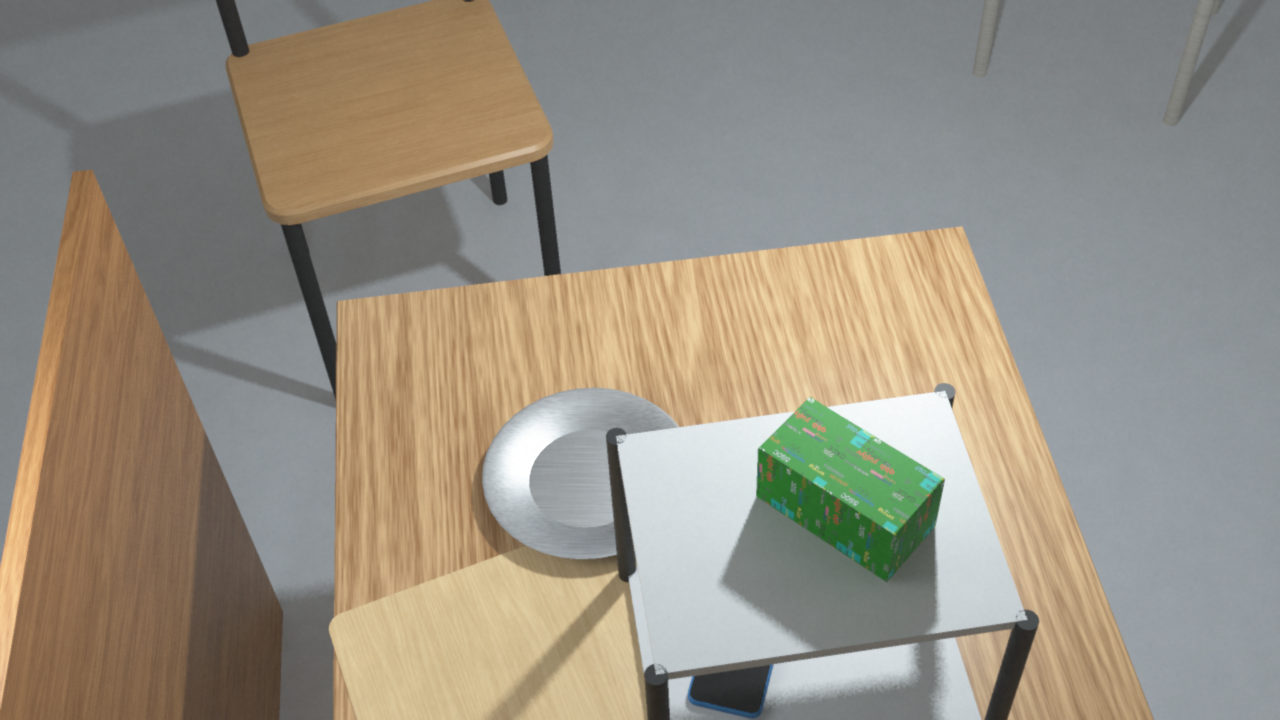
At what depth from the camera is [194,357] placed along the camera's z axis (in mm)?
2549

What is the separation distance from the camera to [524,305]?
1.693 meters

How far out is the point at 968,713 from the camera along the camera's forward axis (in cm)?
132.9

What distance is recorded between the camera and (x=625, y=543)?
1393mm

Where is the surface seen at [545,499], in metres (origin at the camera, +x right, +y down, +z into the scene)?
(-0.097, 0.143, 1.509)

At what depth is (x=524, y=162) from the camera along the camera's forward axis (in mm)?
2189

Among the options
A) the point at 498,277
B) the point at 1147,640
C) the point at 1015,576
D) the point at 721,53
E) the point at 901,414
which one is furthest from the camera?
the point at 721,53

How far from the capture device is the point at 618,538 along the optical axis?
1390 mm

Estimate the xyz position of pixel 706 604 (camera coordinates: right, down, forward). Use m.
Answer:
(0.053, 0.194, 1.168)

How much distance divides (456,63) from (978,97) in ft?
3.722

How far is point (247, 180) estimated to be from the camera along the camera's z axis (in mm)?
2840

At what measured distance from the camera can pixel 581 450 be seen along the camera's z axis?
60.94 inches

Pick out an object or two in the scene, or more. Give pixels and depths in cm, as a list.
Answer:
- plate (563, 469): 153.3 cm

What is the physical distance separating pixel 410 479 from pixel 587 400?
205mm

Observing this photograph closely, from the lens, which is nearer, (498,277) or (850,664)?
(850,664)

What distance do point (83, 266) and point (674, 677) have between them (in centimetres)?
74.9

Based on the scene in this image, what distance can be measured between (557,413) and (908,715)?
1.600 feet

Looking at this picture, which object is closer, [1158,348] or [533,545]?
[533,545]
